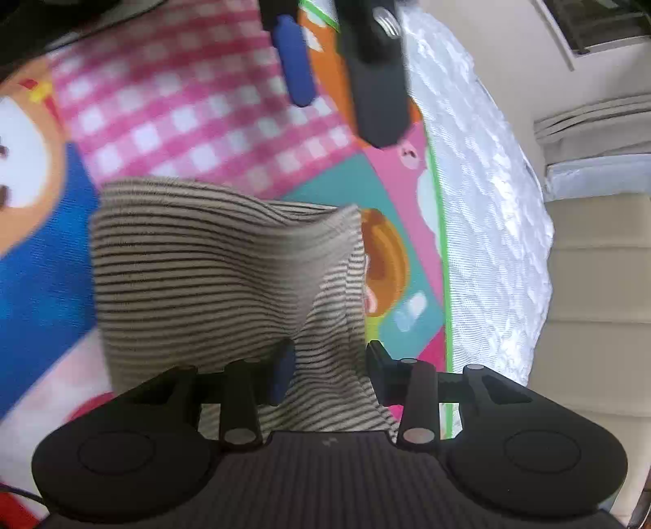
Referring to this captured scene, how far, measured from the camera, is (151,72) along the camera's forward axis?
0.13 metres

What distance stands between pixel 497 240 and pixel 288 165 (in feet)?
1.11

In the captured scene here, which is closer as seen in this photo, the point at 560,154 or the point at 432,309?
the point at 432,309

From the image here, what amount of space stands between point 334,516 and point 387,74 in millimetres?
92

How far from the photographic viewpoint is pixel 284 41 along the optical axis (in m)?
0.13

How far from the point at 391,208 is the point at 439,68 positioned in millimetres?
289

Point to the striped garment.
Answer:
(212, 277)

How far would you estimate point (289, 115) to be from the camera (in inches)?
7.96

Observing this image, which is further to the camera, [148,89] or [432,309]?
[432,309]

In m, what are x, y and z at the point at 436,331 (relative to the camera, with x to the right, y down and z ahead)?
(0.108, 0.056, 0.291)

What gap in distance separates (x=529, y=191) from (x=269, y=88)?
22.04 inches

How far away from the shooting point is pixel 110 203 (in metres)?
0.12

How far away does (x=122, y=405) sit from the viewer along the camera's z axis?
58 mm

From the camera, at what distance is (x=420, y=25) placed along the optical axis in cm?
33.9

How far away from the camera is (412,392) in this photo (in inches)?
3.04

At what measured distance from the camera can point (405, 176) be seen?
270mm

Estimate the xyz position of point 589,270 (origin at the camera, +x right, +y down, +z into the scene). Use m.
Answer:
(0.572, -0.011, 0.488)

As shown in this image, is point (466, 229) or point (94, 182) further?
point (466, 229)
